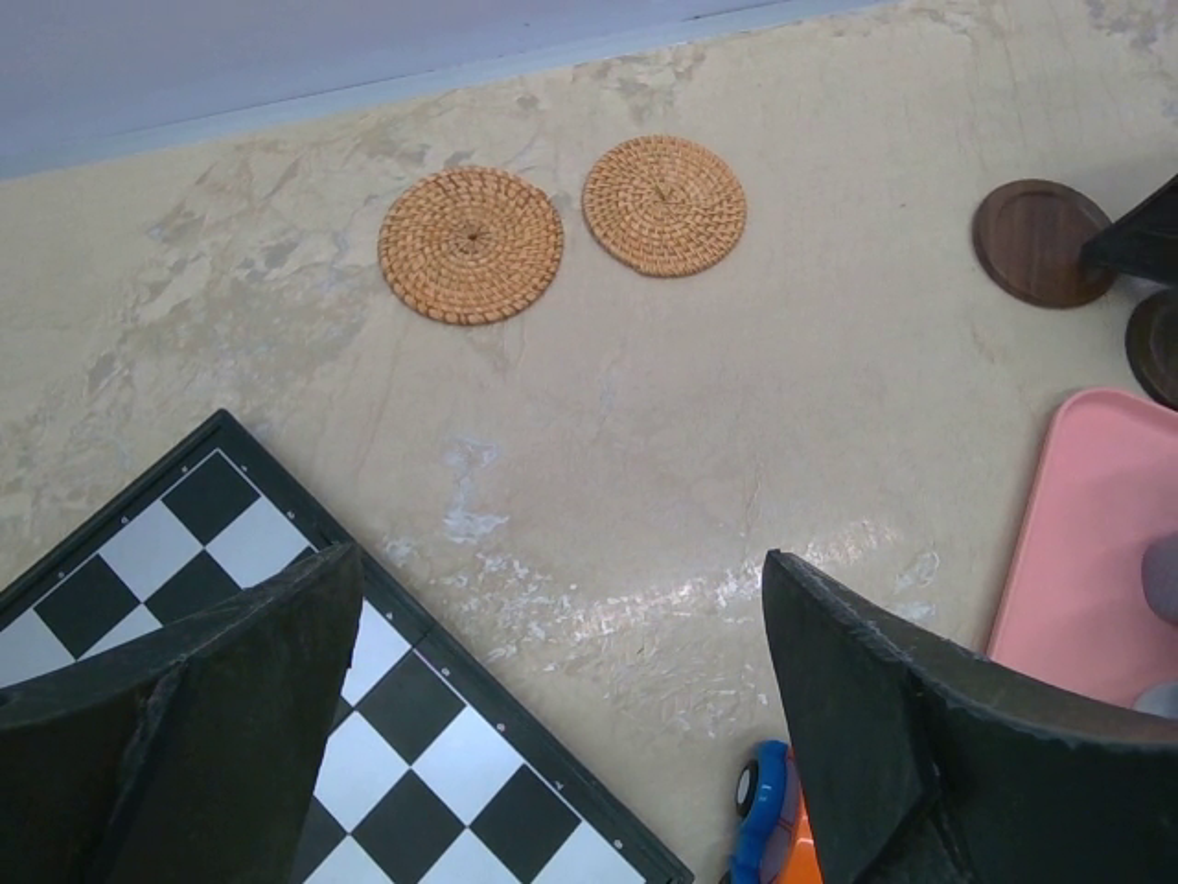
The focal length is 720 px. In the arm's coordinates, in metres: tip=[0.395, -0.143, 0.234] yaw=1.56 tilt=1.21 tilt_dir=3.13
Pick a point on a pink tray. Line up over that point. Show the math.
Pink tray: pixel (1077, 627)
Spot straight below the gripper: (573, 657)
Error right in the picture ~ 0.257 m
Error up in the picture ~ 0.016 m
Picture right, in the arm's axes = (cos(yaw), sin(yaw)) = (cos(1.56), sin(1.56)) = (0.011, 1.000)
Picture up, in the arm's axes = (-sin(yaw), cos(yaw)) = (-1.000, 0.011)
Move = error right * picture right + error up * picture up = 0.257 * (0.011, 1.000) + 0.016 * (-1.000, 0.011) = (-0.013, 0.257) m
Goal = tip + move = (0.395, -0.143) + (-0.013, 0.257) = (0.382, 0.114) m
Distance to move = sqrt((-0.013)**2 + 0.257**2) = 0.257 m
Lined up before moving (within 0.02 m)? 0.257 >= 0.02, so no
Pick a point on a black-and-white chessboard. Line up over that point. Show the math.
Black-and-white chessboard: pixel (444, 787)
Spot straight below the gripper: (573, 657)
Error right in the picture ~ -0.055 m
Error up in the picture ~ -0.057 m
Picture right, in the arm's axes = (cos(yaw), sin(yaw)) = (cos(1.56), sin(1.56)) = (0.011, 1.000)
Picture up, in the arm's axes = (-sin(yaw), cos(yaw)) = (-1.000, 0.011)
Move = error right * picture right + error up * picture up = -0.055 * (0.011, 1.000) + (-0.057) * (-1.000, 0.011) = (0.056, -0.056) m
Goal = tip + move = (0.395, -0.143) + (0.056, -0.056) = (0.451, -0.199) m
Distance to move = sqrt(0.056**2 + (-0.056)**2) = 0.079 m
Lined up before moving (within 0.02 m)? 0.079 >= 0.02, so no
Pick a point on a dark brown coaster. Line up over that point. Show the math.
Dark brown coaster: pixel (1033, 225)
Spot straight below the gripper: (573, 657)
Error right in the picture ~ 0.281 m
Error up in the picture ~ 0.257 m
Picture right, in the arm's axes = (cos(yaw), sin(yaw)) = (cos(1.56), sin(1.56)) = (0.011, 1.000)
Picture up, in the arm's axes = (-sin(yaw), cos(yaw)) = (-1.000, 0.011)
Move = error right * picture right + error up * picture up = 0.281 * (0.011, 1.000) + 0.257 * (-1.000, 0.011) = (-0.254, 0.284) m
Goal = tip + move = (0.395, -0.143) + (-0.254, 0.284) = (0.141, 0.141) m
Distance to move = sqrt((-0.254)**2 + 0.284**2) = 0.381 m
Lined up before moving (within 0.02 m)? 0.381 >= 0.02, so no
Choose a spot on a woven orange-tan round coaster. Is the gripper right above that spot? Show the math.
Woven orange-tan round coaster: pixel (472, 240)
Spot straight below the gripper: (573, 657)
Error right in the picture ~ -0.063 m
Error up in the picture ~ 0.234 m
Picture right, in the arm's axes = (cos(yaw), sin(yaw)) = (cos(1.56), sin(1.56)) = (0.011, 1.000)
Picture up, in the arm's axes = (-sin(yaw), cos(yaw)) = (-1.000, 0.011)
Move = error right * picture right + error up * picture up = -0.063 * (0.011, 1.000) + 0.234 * (-1.000, 0.011) = (-0.235, -0.060) m
Goal = tip + move = (0.395, -0.143) + (-0.235, -0.060) = (0.160, -0.203) m
Distance to move = sqrt((-0.235)**2 + (-0.060)**2) = 0.243 m
Lined up (within 0.02 m)? 0.243 >= 0.02, so no
